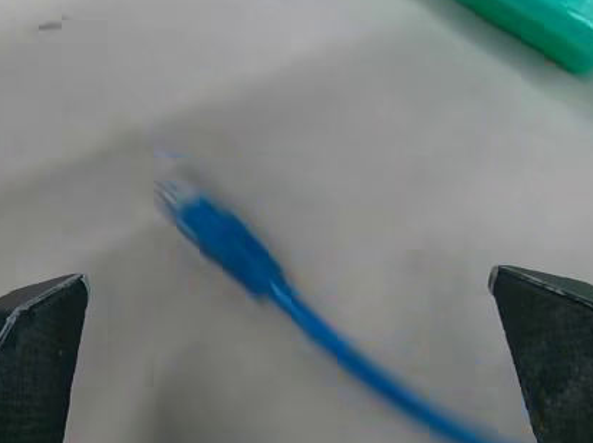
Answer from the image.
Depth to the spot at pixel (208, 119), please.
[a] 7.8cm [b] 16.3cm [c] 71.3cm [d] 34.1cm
b

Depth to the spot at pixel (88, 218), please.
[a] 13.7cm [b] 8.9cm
a

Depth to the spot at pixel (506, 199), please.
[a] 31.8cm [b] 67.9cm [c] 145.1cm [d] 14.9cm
d

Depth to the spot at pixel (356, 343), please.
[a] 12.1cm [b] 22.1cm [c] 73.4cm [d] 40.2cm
a

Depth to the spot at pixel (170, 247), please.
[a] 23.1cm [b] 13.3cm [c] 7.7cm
b

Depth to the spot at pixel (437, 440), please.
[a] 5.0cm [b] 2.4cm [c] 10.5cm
c

